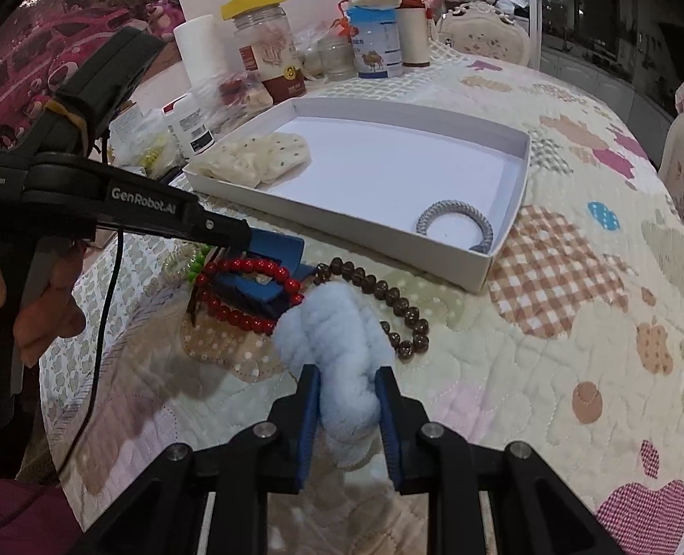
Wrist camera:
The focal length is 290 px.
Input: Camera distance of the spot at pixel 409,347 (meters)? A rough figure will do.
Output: 0.15 m.
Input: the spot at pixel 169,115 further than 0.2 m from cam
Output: yes
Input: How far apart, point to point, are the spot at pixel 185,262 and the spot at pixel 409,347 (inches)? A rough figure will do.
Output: I'd say 8 in.
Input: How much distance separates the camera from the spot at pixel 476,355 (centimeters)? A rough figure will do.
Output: Its depth is about 15 cm.
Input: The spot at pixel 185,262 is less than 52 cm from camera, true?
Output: yes
